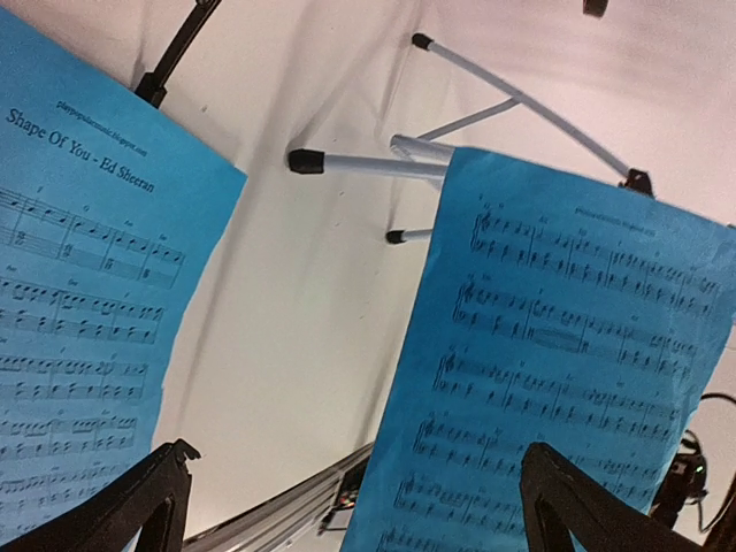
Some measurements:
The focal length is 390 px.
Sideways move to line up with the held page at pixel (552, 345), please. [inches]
right by 4.0
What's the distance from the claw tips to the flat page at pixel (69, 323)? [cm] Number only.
15.6
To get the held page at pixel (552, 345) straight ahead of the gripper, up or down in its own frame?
down
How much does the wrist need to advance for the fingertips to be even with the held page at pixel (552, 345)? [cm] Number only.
8.8
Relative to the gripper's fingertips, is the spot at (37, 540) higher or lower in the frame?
lower
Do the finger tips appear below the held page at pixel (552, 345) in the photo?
yes
